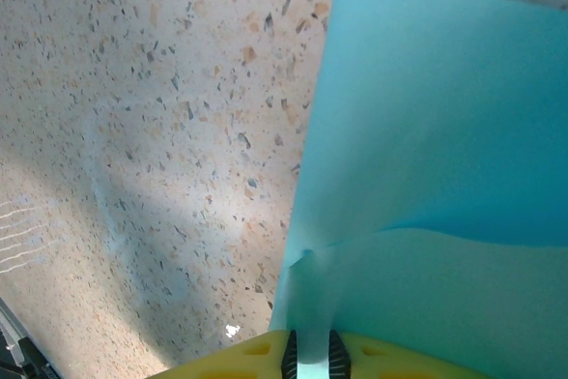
side shift to align with the paper located at <464, 165> = 22 millimeters right
vertical gripper jog to the paper located at <464, 165> in wrist frame = 53 millimeters up
